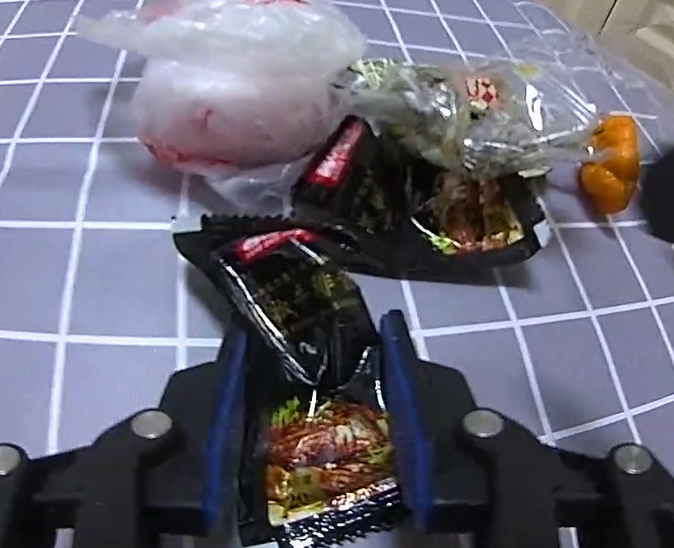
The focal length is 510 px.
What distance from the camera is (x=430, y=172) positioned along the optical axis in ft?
0.523

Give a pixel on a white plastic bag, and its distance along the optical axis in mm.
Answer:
(244, 88), 135 mm

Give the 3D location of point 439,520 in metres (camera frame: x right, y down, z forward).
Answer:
(0.016, 0.038, 0.070)

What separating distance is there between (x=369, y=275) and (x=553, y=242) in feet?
0.247

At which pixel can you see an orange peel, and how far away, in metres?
(611,163), 0.170 metres

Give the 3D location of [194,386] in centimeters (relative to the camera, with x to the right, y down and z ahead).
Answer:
(-2.7, 2.2, 9.4)

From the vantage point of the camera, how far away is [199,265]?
12.7 centimetres

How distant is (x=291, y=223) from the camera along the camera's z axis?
0.429 ft

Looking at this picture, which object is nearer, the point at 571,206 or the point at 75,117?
the point at 75,117

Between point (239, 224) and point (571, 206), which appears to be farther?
point (571, 206)

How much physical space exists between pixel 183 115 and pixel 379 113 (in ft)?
0.193

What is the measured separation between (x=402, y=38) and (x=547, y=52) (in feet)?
0.316

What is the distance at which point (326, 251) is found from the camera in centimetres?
12.8

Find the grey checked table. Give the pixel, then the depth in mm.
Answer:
(22,310), 123 mm

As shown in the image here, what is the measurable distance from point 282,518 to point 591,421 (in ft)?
0.317

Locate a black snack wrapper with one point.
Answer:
(309, 375)

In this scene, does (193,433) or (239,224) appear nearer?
(193,433)

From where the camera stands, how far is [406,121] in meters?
0.146

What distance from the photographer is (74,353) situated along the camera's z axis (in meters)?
0.121

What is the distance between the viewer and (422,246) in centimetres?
15.7

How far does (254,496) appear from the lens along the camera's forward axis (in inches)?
4.11
